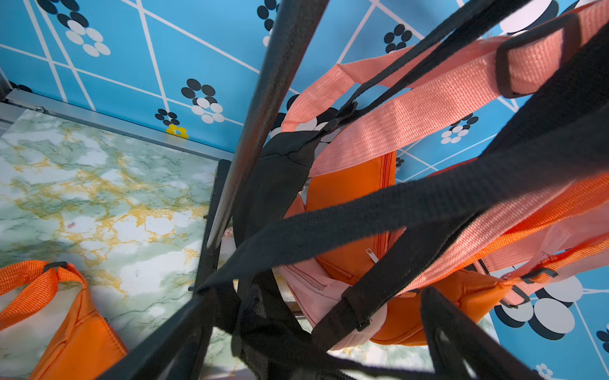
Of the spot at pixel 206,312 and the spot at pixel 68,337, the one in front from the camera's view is the spot at pixel 206,312.
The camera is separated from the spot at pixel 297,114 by 0.26 meters.
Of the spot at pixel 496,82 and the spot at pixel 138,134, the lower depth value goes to the spot at pixel 496,82.
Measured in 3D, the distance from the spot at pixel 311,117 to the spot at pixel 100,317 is 0.32 meters.
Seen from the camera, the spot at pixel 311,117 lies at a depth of 0.26 meters.
